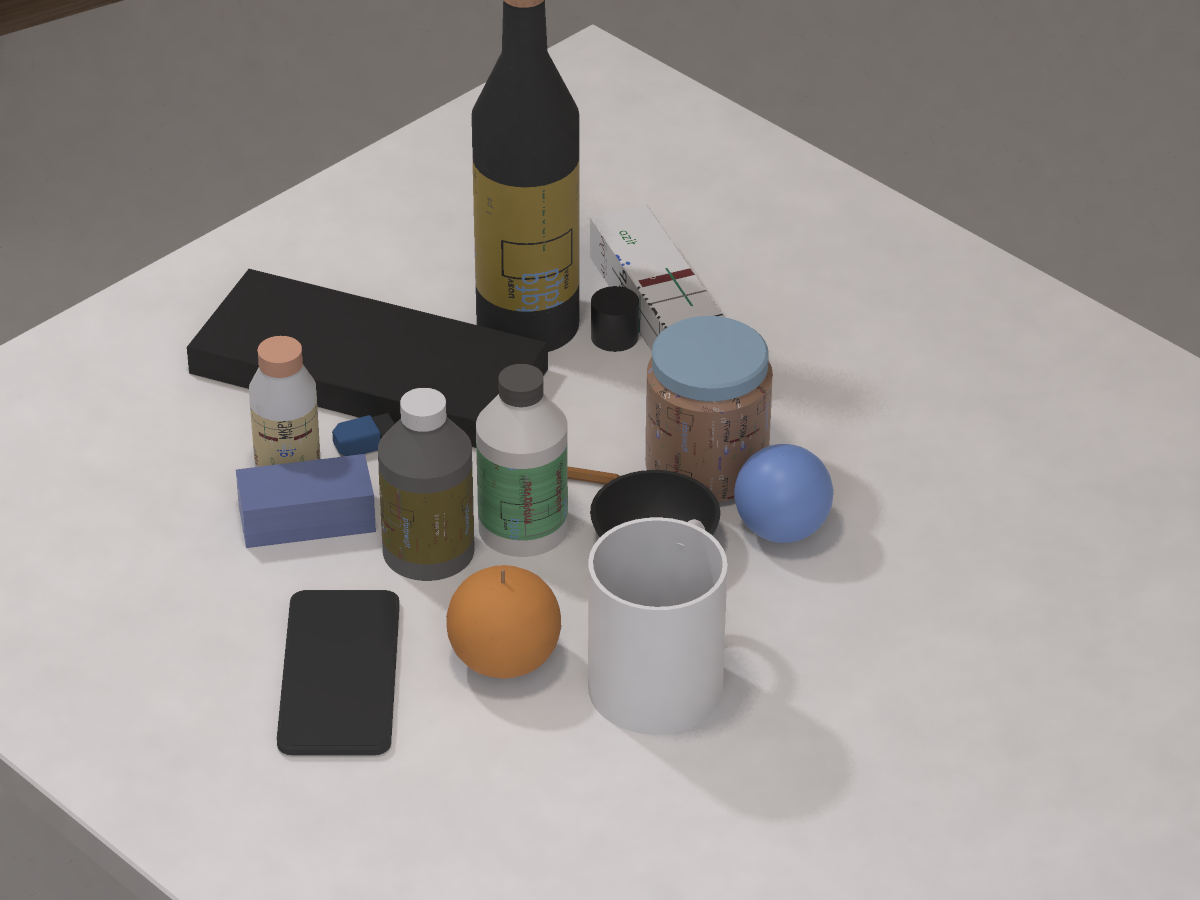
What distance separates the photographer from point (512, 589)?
2.223m

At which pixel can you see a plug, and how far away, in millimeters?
(361, 434), 2424 millimeters

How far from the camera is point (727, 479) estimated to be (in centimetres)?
237.6

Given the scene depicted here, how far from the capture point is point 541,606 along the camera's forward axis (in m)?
2.225

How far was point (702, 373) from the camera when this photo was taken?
233.5 cm

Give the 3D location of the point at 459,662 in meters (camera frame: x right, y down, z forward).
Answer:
(-0.092, 0.140, 2.270)

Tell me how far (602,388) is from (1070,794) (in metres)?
0.503

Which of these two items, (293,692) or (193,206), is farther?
(193,206)

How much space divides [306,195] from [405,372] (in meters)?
0.268

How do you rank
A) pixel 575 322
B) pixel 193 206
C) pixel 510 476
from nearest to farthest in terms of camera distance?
pixel 510 476, pixel 575 322, pixel 193 206

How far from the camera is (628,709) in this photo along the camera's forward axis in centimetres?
221.0

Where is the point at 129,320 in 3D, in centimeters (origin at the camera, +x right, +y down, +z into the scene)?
(-34.8, -9.6, 255.1)

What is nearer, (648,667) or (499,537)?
(648,667)

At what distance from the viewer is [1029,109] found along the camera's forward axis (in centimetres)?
398.6

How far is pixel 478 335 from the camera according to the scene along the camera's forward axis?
8.190ft

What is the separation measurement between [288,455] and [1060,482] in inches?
21.20

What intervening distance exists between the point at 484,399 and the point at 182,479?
21.9 cm

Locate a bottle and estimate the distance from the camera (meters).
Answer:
[426,490], 2.280 meters

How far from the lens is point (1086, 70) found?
4.049 m
